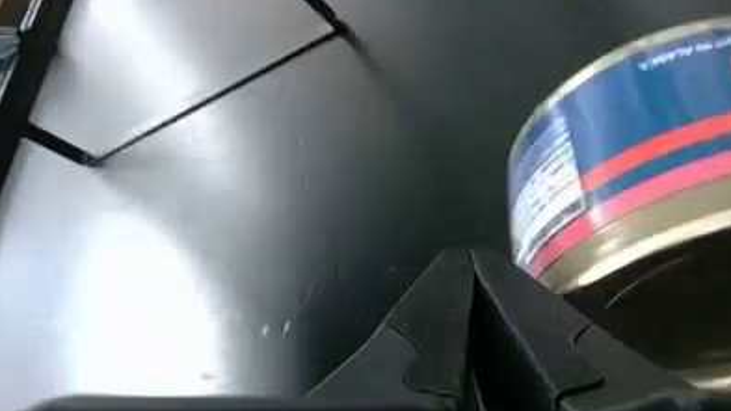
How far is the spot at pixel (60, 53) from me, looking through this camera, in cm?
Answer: That's 51.0 centimetres.
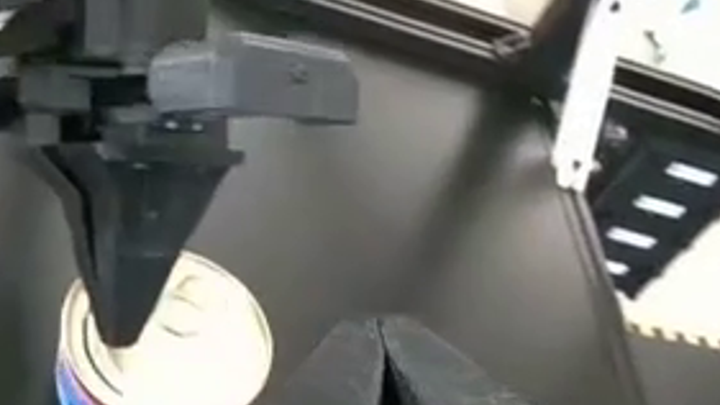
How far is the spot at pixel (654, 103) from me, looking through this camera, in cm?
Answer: That's 72.7 centimetres.
